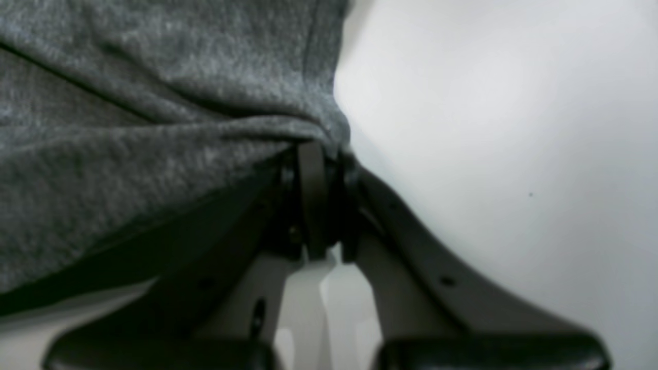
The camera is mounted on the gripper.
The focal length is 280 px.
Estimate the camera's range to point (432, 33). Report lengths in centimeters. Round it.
19 centimeters.
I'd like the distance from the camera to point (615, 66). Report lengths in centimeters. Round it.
20 centimeters.
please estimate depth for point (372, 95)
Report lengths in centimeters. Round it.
17 centimeters.
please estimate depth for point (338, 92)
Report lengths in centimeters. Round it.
17 centimeters.
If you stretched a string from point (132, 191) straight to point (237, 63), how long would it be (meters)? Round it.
0.08 meters.
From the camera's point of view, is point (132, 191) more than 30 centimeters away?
No.
